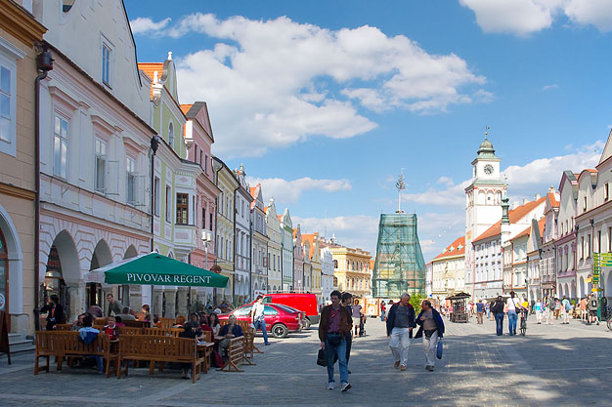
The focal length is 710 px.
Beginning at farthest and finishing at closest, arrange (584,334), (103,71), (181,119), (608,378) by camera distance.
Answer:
(181,119) → (584,334) → (103,71) → (608,378)

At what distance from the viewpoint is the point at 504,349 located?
69.5 feet

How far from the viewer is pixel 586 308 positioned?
1650 inches

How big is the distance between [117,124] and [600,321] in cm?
3099

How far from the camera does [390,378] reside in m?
14.1

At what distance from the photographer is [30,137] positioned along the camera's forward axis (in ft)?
59.3

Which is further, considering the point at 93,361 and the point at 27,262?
the point at 27,262

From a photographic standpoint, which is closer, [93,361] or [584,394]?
[584,394]

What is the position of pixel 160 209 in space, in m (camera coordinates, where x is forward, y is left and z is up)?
(31.90, 6.47, -0.27)

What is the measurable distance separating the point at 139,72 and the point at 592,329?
78.0 feet

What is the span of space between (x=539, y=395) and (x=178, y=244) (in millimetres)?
25580

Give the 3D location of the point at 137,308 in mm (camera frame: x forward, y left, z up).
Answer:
(28110, 6631, -4166)

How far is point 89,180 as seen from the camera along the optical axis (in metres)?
22.6

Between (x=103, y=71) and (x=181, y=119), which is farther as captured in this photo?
(x=181, y=119)

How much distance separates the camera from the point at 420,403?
10.7 metres

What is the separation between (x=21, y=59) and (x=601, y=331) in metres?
25.8

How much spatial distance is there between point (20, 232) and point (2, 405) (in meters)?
8.11

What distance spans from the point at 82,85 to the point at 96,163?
3.00m

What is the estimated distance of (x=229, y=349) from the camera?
50.3ft

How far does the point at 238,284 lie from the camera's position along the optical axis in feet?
187

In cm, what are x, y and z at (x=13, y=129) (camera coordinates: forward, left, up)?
(1716, 694, 176)

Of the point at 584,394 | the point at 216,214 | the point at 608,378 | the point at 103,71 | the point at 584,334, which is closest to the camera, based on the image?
the point at 584,394

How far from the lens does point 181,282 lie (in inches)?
652
